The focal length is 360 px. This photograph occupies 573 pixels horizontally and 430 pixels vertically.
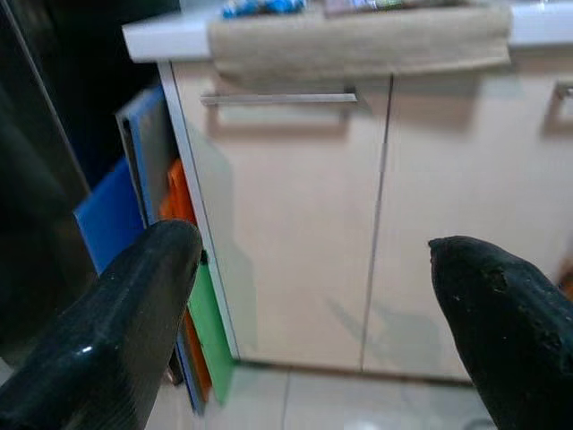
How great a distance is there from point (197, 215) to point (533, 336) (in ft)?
1.818

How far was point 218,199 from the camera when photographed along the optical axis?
1.844 feet

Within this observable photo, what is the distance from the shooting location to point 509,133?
0.441 metres

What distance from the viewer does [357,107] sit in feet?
1.480

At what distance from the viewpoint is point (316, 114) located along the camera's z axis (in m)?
0.460

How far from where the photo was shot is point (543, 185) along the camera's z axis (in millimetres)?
475

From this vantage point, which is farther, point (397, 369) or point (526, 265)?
point (397, 369)

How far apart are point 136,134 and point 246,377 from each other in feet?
2.178

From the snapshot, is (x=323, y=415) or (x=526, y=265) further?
(x=323, y=415)

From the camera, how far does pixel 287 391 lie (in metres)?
0.849

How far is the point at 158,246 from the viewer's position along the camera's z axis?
0.257ft

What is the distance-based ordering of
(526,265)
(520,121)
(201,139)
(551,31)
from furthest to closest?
1. (201,139)
2. (520,121)
3. (551,31)
4. (526,265)

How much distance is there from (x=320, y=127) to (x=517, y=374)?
42.9cm

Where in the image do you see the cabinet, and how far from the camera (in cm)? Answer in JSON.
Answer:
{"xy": [358, 225], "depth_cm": 55.7}

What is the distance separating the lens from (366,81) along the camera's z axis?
0.429m

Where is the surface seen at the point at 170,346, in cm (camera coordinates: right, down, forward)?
(-2.7, 3.2, 8.4)

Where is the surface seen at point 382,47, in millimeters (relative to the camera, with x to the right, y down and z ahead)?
(102, -172, 384)

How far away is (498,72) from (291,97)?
0.234 m
